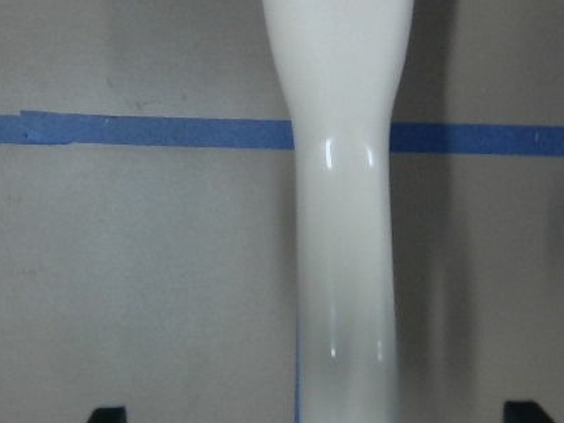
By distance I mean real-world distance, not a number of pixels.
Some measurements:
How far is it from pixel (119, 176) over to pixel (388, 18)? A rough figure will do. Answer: I get 4 inches.
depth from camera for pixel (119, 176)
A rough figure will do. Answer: 9 inches, roughly.
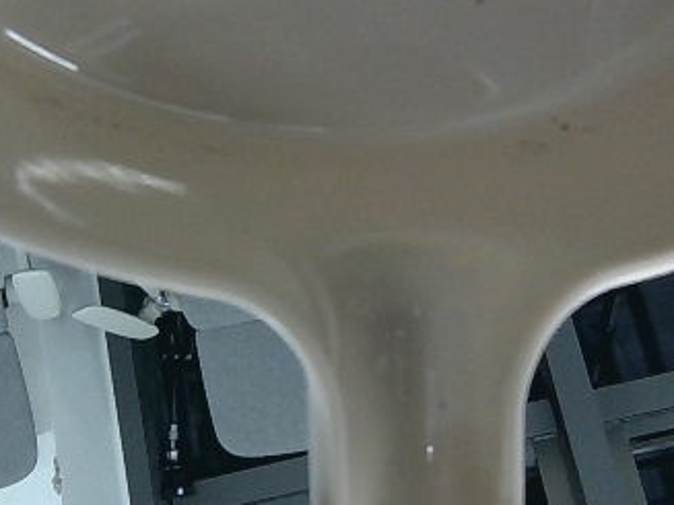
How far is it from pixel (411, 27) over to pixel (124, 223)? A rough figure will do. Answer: I get 3 inches.
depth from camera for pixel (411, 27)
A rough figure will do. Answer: 7 inches, roughly.
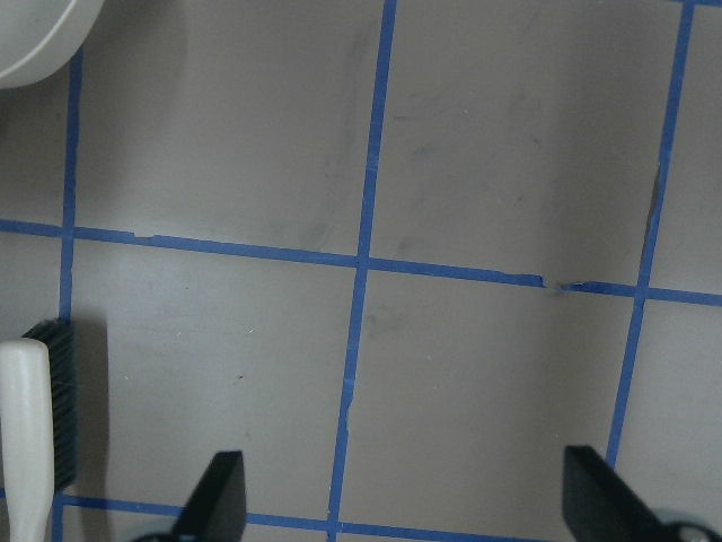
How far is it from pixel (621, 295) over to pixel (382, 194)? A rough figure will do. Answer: I get 9 inches.
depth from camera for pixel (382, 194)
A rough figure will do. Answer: 17 inches, roughly.
